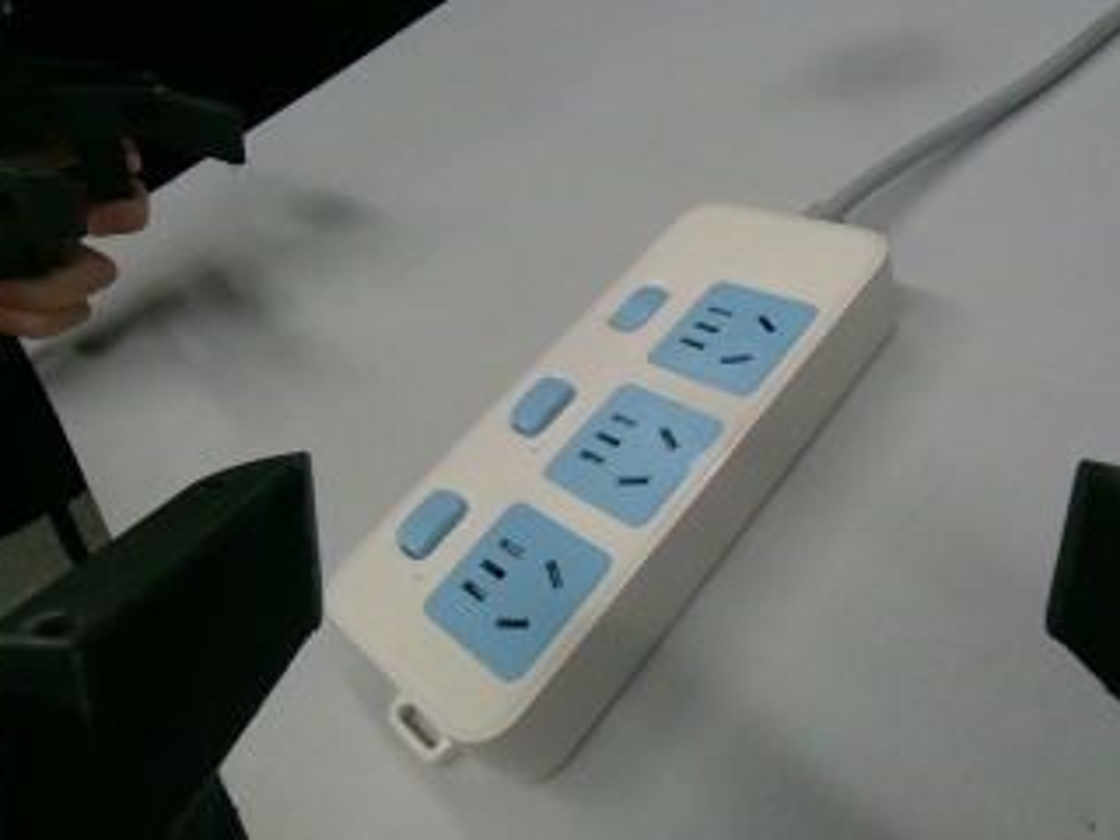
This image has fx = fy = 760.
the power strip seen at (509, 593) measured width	7 cm
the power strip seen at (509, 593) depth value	17 cm
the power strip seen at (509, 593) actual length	18 cm
